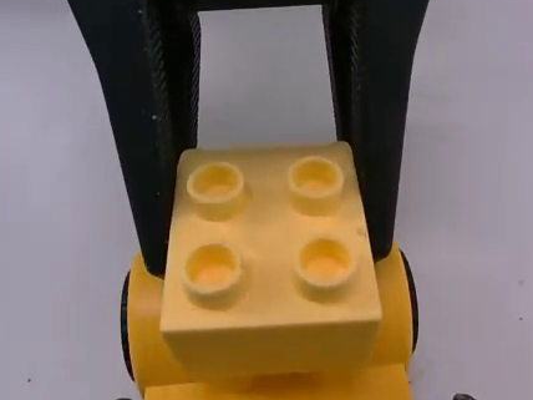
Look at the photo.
<question>the block @ (x=270, y=284) broader than 5.6 cm
True or false?</question>
<answer>False</answer>
<question>distance from camera to the black wheel @ (x=409, y=273) in cm? No need to be exact. Number only.</question>
<answer>11</answer>
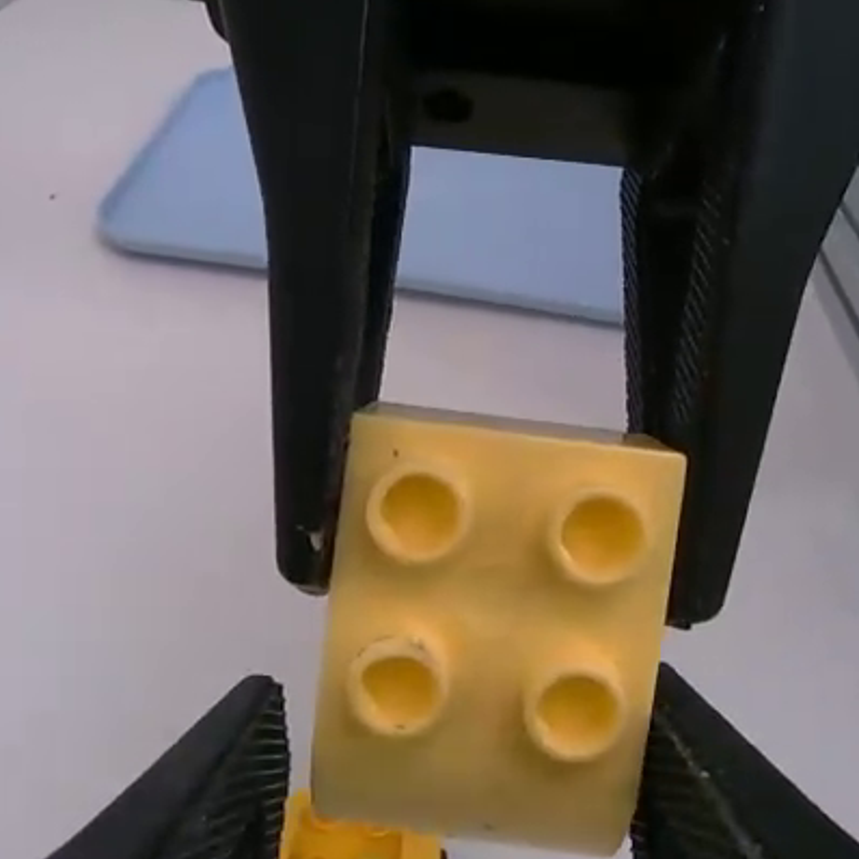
<question>the yellow block @ (x=501, y=577) broader than 4.2 cm
True or false?</question>
<answer>False</answer>
<question>distance from camera to the yellow block @ (x=501, y=577) in cm? No need to be exact. Number only.</question>
<answer>8</answer>
